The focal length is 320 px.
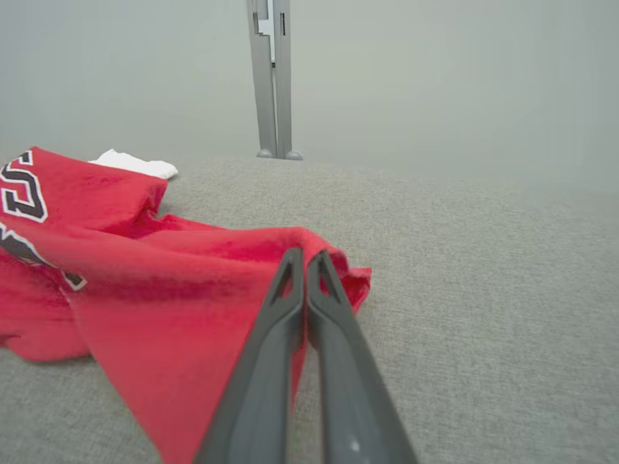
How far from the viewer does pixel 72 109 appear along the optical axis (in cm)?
72.1

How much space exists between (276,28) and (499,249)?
0.541m

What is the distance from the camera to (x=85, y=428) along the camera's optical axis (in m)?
0.143

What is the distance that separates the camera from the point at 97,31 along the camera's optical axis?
2.004 feet

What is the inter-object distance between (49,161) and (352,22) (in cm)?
52.7

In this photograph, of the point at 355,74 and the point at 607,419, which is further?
the point at 355,74

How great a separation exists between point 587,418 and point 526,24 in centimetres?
60.3

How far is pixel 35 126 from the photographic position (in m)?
0.761

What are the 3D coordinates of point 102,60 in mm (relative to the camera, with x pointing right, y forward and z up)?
(-442, 645, 368)

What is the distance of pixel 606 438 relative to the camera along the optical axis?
147 millimetres

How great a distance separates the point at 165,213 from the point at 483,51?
23.10 inches

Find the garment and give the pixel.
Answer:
(171,284)

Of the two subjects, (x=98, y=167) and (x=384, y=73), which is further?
(x=384, y=73)

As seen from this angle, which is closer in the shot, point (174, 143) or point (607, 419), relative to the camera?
point (607, 419)

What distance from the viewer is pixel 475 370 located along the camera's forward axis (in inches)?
6.75

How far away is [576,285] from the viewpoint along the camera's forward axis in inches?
8.84

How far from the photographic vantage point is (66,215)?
0.211 metres

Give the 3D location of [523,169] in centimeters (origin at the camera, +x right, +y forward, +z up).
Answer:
(43.7, 66.3, 12.8)
